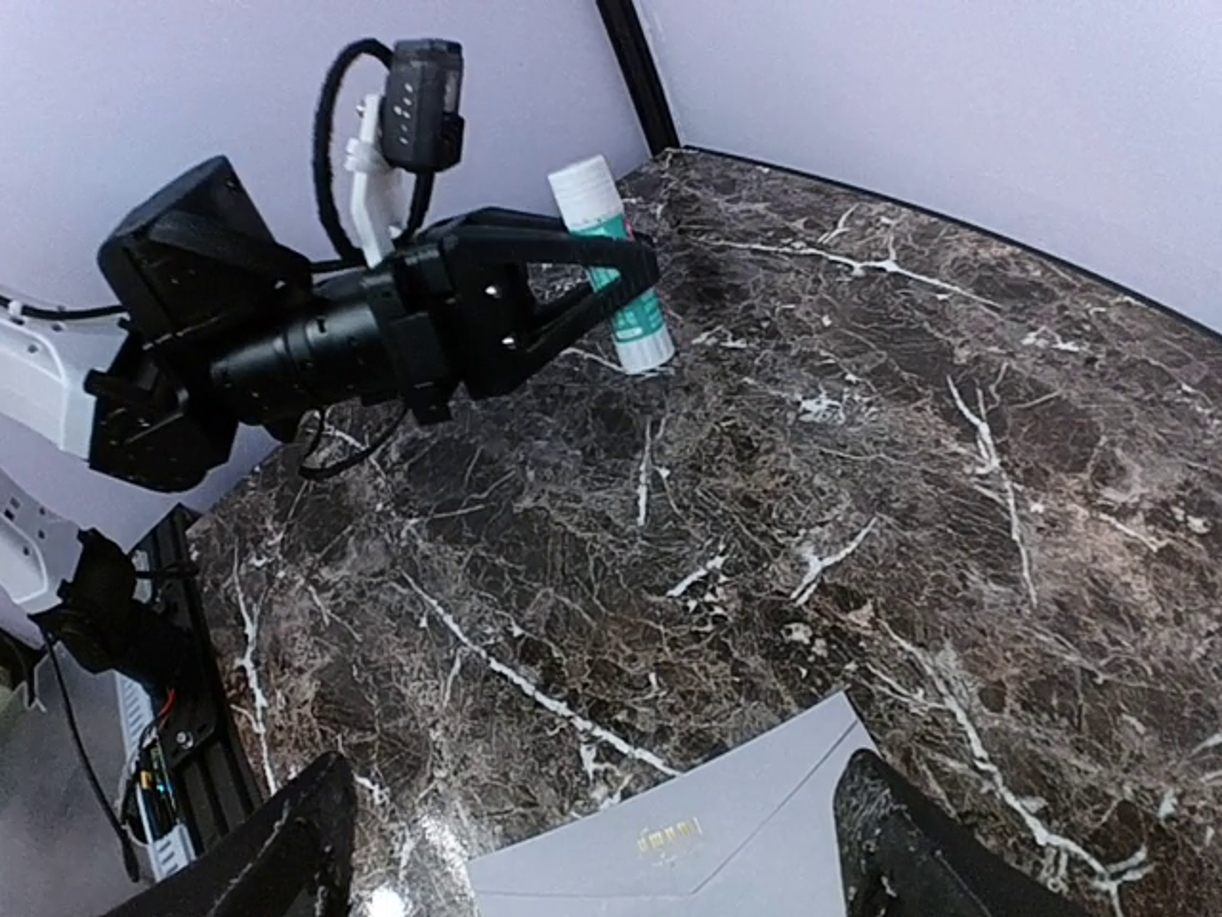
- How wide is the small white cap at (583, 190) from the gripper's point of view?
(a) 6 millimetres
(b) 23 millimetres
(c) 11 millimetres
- b
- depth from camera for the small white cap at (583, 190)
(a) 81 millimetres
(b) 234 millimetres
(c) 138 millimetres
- b
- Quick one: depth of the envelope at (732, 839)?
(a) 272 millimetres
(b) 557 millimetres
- a
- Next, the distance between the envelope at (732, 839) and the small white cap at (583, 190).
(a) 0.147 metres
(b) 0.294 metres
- b
